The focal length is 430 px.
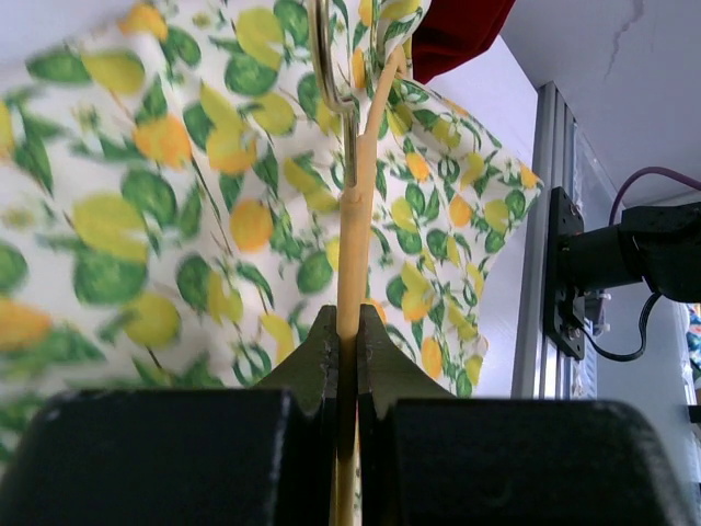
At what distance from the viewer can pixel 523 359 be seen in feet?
1.211

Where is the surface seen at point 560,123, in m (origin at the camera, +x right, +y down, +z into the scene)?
(0.287, -0.189, 0.594)

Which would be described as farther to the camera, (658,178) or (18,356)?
(658,178)

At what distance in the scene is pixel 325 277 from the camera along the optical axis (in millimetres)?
218

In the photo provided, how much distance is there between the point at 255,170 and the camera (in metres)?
0.212

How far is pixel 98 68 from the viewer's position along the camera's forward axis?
6.61 inches

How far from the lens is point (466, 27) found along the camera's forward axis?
0.968 ft

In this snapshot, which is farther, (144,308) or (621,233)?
(621,233)

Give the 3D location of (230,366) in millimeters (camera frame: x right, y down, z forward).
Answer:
(-50, 44, 174)

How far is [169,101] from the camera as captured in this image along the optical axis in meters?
0.184

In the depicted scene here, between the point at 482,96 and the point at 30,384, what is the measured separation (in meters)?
0.437

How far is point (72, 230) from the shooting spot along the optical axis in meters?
0.152

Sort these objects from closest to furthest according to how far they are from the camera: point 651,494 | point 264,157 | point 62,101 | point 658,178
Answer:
point 651,494 < point 62,101 < point 264,157 < point 658,178

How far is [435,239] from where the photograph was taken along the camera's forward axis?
0.290m

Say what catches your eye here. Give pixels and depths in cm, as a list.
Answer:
- skirt (165, 197): 17.5 cm

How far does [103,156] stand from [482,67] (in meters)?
0.412

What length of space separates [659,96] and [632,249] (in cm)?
33.7

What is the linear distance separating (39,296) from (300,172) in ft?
0.427
